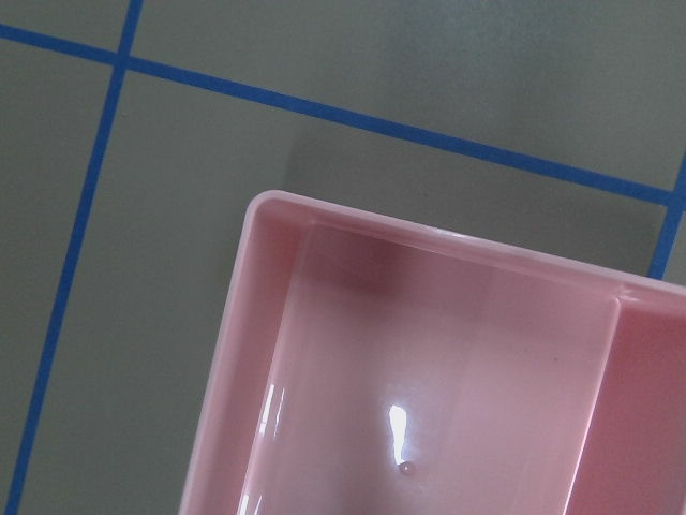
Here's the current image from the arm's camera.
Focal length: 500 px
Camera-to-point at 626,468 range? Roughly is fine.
It's about 11 inches away.

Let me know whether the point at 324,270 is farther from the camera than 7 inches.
yes

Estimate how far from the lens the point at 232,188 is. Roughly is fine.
It's 14 inches away.

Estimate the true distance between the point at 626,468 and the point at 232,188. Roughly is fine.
Approximately 12 inches.

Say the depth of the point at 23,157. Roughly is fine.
15 inches, roughly.

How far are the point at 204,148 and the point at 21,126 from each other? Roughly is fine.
Just about 6 inches.

